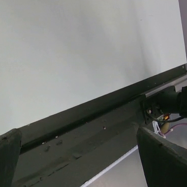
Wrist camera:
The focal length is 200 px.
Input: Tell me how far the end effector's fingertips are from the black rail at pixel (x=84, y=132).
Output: Roughly 271 mm
